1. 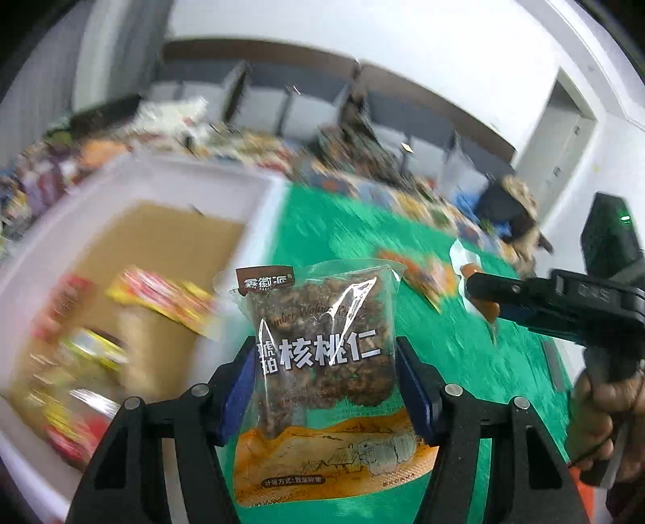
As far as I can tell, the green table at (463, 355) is 364 millimetres from the camera.
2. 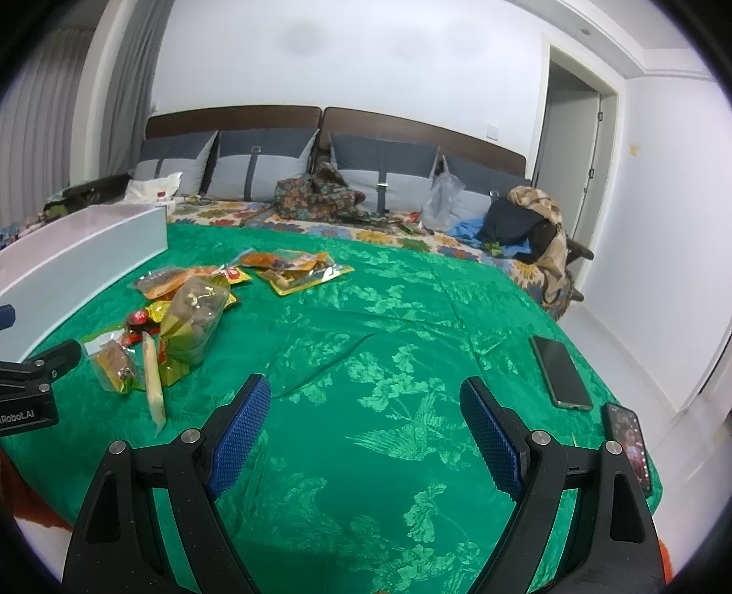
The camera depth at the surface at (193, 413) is 210 millimetres.
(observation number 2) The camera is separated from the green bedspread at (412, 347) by 358 millimetres.
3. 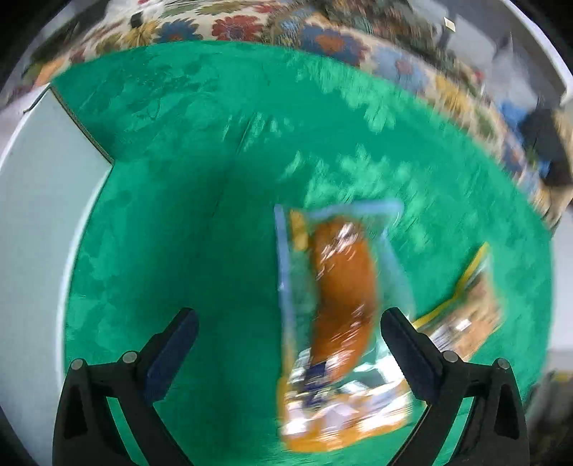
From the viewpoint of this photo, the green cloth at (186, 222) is 134 millimetres away.
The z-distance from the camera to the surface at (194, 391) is 113 millimetres.
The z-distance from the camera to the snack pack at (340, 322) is 125 millimetres.
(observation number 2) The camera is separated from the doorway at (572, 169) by 1821 millimetres.
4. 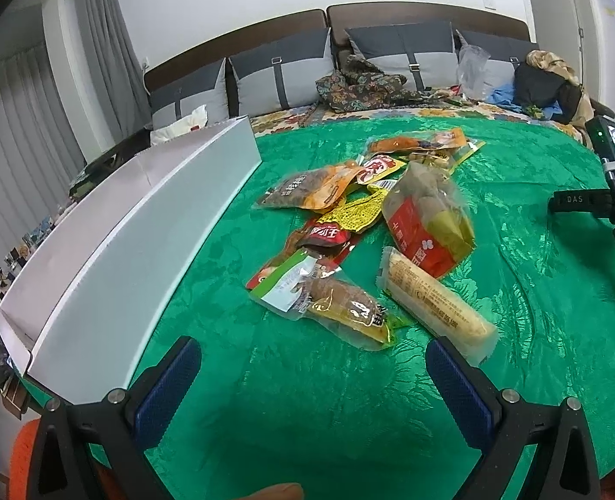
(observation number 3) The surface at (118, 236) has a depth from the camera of 124 millimetres.
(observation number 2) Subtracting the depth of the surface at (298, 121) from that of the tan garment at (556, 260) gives -268 millimetres.
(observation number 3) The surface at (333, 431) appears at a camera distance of 101 millimetres.
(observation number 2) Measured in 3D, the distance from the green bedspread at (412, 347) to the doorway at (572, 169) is 2662 millimetres.
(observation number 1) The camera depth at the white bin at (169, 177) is 356 millimetres.
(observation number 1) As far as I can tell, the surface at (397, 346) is 106 millimetres from the camera.
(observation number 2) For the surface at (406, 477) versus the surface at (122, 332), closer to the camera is the surface at (406, 477).
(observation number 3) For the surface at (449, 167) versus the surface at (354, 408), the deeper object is the surface at (449, 167).
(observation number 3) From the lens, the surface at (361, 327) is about 124 millimetres away.
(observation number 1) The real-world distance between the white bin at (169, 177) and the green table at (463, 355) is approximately 600 millimetres.
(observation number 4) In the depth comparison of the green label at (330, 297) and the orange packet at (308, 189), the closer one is the green label.
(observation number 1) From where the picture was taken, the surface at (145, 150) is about 695 millimetres away.
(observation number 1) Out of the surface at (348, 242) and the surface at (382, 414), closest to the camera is the surface at (382, 414).
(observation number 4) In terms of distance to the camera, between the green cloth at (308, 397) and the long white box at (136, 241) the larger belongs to the long white box.
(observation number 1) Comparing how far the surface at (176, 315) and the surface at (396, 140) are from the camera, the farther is the surface at (396, 140).
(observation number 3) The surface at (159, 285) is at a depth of 123 millimetres.
